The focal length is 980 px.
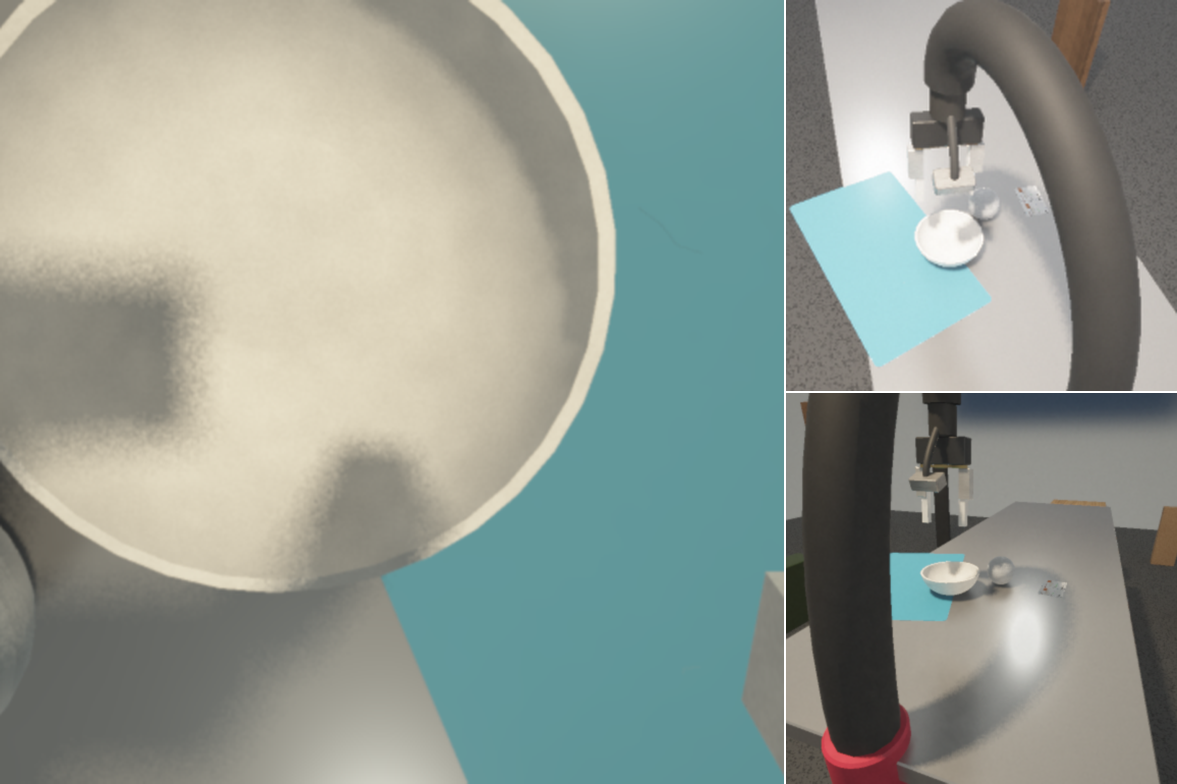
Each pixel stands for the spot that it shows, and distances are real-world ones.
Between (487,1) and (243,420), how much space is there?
0.356 ft

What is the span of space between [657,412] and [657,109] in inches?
2.84

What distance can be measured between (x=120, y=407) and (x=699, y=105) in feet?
0.479

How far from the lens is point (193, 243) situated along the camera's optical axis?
0.724 feet

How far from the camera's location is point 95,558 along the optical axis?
0.824 feet

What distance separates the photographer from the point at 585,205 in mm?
184

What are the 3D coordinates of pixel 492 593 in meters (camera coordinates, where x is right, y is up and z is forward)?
(0.026, -0.053, 0.260)

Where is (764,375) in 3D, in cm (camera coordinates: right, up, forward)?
(9.0, 0.4, 24.3)

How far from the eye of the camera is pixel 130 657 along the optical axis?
0.262 m

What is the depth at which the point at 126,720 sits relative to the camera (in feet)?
0.881

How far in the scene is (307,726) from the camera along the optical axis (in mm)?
272

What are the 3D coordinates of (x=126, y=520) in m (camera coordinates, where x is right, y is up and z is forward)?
(-0.056, -0.027, 0.204)

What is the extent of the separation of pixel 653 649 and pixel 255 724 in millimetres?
111

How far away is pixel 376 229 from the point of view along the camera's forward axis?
222 mm

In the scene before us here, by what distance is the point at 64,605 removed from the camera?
255 millimetres

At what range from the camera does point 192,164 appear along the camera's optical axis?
0.704ft

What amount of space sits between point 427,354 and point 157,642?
110 mm
